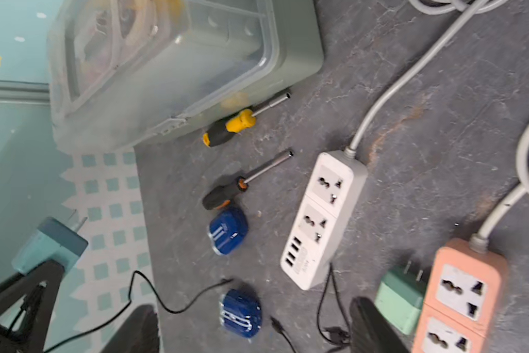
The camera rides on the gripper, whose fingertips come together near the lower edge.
* **the orange power strip at x=466, y=285 side relative to gripper (left/right):** Right.
* **the white power strip at x=339, y=175 horizontal side vs hand:** Right.
* **the white power strip at x=339, y=175 offset from the fingertips along pointing direction:** 26.6 centimetres.
* **lens-to-orange power strip at x=466, y=285 distance:** 29.3 centimetres.
